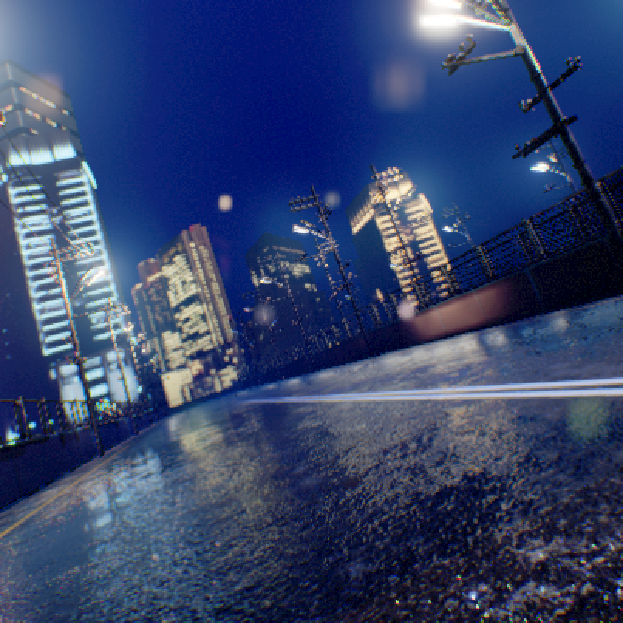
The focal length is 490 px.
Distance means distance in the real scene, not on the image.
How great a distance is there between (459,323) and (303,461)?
1447cm

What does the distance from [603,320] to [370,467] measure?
5.69 m

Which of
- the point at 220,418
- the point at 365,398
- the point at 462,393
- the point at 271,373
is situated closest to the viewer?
the point at 462,393

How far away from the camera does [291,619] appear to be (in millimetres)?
2020

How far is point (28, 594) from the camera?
369 cm

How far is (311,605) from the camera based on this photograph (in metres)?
2.07

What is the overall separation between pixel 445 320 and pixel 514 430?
16.1m

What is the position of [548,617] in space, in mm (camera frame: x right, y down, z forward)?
(656, 835, 1511)

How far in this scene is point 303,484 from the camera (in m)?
4.05

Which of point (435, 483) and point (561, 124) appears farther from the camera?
point (561, 124)

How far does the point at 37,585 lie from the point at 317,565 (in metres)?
2.61

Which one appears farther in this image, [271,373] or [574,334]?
[271,373]

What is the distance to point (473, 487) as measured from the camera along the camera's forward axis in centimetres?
270

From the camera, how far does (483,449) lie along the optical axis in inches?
130

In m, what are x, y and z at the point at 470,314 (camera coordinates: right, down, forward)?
(5.54, -0.01, 17.50)

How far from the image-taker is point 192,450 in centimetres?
995

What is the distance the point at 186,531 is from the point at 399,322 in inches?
777

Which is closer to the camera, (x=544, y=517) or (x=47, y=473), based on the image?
(x=544, y=517)

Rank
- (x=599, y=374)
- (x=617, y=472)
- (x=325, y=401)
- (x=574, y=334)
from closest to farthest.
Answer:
(x=617, y=472), (x=599, y=374), (x=574, y=334), (x=325, y=401)

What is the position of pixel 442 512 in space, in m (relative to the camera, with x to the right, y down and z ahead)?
(0.63, 0.94, 2.52)

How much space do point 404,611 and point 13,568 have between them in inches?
175

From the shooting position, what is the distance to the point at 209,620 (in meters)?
2.26

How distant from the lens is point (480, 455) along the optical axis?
3206 millimetres
